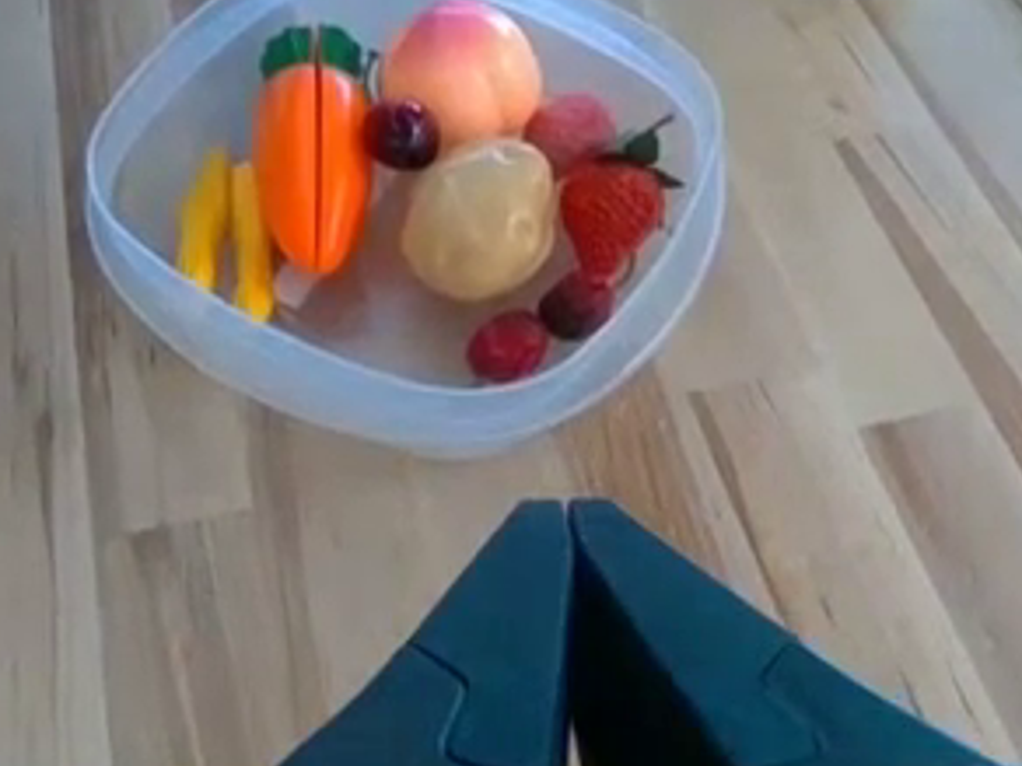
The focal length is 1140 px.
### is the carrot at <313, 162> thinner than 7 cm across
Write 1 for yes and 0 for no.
1

